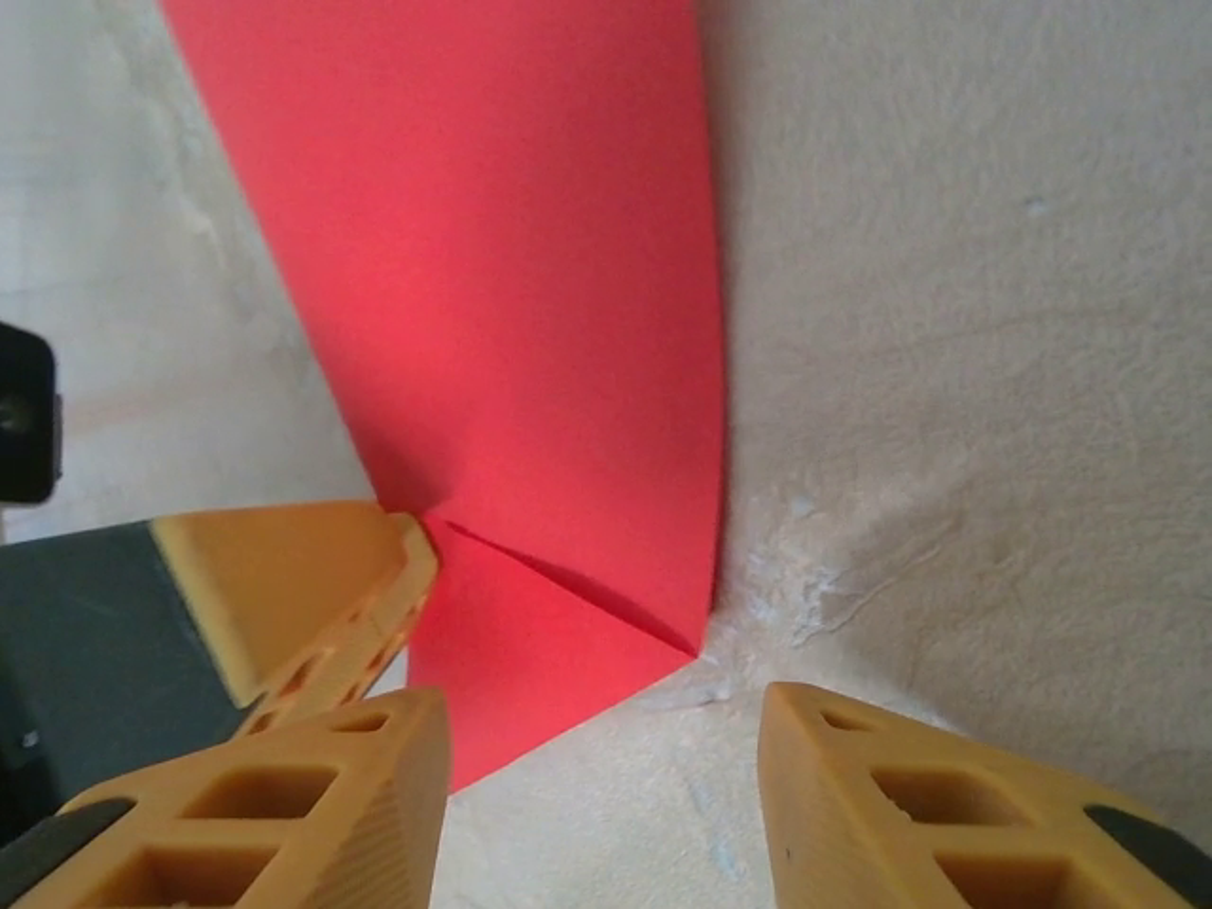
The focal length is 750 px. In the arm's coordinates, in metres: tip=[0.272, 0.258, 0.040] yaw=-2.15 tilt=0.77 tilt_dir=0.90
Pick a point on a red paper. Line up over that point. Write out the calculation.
Red paper: pixel (478, 178)
Going straight down, the gripper lands at: (733, 625)
Gap right in the picture ≈ -0.049 m
Gap up in the picture ≈ 0.061 m
Picture right, in the arm's axes = (cos(yaw), sin(yaw)) = (cos(-2.15), sin(-2.15)) = (-0.547, -0.837)
Picture up, in the arm's axes = (-sin(yaw), cos(yaw)) = (0.837, -0.547)
Move = gap right · picture right + gap up · picture up = -0.049 · (-0.547, -0.837) + 0.061 · (0.837, -0.547) = (0.078, 0.008) m
Target = tip + move = (0.272, 0.258) + (0.078, 0.008) = (0.350, 0.266) m
Distance to move = √(0.078² + 0.008²) = 0.078 m
Already lined up (within 0.02 m)? 0.078 ≥ 0.02, so no
